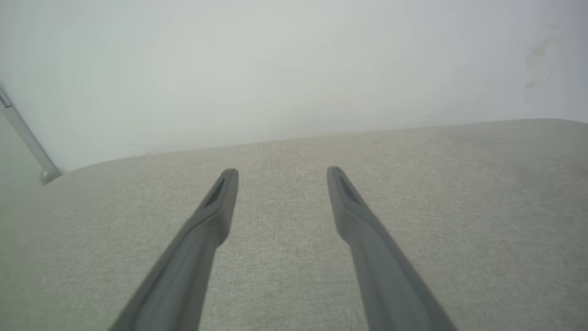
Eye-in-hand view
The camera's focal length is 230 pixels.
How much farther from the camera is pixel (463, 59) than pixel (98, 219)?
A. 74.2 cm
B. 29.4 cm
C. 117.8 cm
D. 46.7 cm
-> B
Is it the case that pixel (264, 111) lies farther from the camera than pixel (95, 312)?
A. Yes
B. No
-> A
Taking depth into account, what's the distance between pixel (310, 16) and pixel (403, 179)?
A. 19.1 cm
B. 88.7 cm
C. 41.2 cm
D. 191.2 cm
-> C
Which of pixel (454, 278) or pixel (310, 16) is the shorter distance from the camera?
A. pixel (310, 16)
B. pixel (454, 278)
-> B
